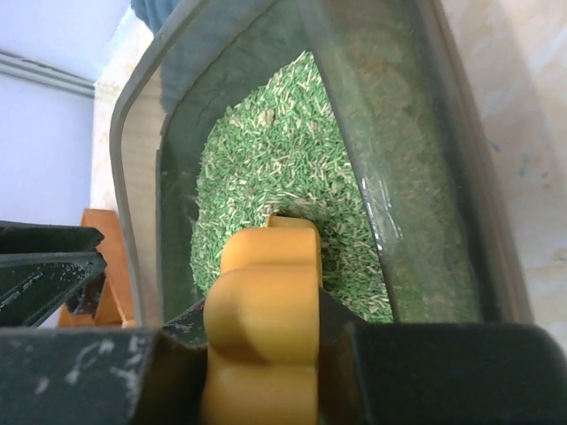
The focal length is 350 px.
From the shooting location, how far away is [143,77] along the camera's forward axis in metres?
0.23

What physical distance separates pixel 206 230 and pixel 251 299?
0.24 m

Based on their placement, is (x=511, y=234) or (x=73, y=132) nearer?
(x=511, y=234)

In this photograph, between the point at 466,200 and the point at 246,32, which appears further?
the point at 246,32

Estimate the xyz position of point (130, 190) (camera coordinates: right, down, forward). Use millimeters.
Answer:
(-120, -19, 272)

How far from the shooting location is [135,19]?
0.59 m

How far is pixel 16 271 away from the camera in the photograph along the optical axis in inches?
8.10

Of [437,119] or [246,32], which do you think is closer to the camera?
[437,119]

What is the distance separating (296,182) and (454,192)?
5.06 inches

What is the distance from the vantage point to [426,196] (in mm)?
117

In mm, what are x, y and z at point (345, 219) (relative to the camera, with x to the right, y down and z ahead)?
(39, 2, 217)

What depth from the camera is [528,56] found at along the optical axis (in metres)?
0.17

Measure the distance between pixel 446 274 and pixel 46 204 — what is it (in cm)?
81.2

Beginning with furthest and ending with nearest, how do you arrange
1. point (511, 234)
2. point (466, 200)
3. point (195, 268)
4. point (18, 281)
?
point (195, 268), point (18, 281), point (511, 234), point (466, 200)

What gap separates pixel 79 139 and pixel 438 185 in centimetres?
84.8

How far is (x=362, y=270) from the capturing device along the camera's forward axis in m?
0.21

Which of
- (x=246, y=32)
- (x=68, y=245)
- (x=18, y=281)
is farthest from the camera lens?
(x=68, y=245)

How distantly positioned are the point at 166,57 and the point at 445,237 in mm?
192

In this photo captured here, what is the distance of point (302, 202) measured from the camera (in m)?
0.24

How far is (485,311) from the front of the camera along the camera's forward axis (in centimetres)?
11.5

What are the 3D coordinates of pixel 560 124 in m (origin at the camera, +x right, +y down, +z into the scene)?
(0.125, -0.041, 0.155)

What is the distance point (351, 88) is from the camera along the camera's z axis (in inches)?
4.56

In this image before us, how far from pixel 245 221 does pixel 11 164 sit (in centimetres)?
66.8
